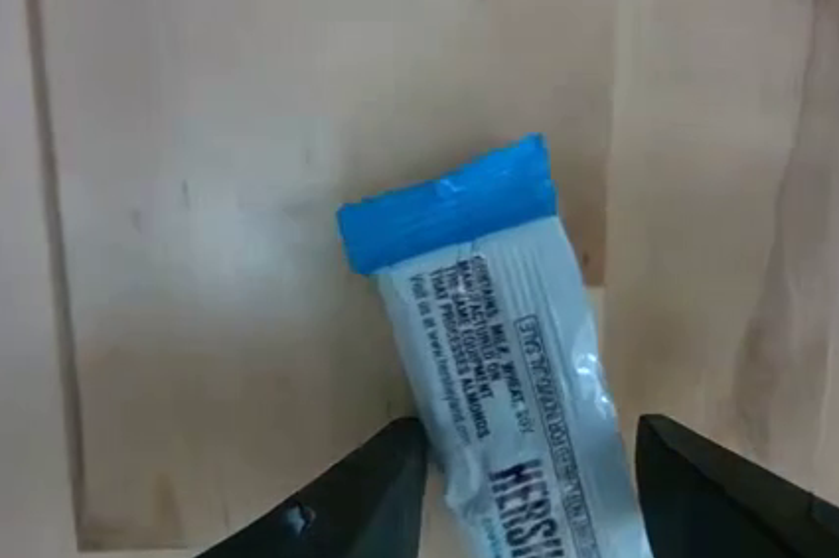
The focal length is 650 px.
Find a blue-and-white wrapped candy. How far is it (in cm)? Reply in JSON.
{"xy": [508, 464], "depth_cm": 10.1}
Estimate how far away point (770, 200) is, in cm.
11.3
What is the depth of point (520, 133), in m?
0.104
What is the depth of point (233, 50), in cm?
9.6
